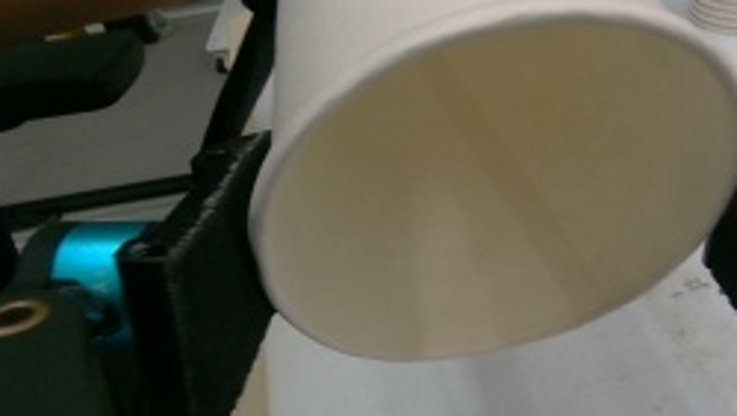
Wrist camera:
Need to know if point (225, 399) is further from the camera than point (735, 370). no
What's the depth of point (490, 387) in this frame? 21.2 cm, roughly.
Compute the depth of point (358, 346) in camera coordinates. Around 9.9 cm.
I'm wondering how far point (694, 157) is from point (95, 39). It comes to 43.8 cm.
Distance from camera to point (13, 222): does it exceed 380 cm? no
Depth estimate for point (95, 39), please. Somewhere near 44.6 cm.
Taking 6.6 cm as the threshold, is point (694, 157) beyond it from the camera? yes
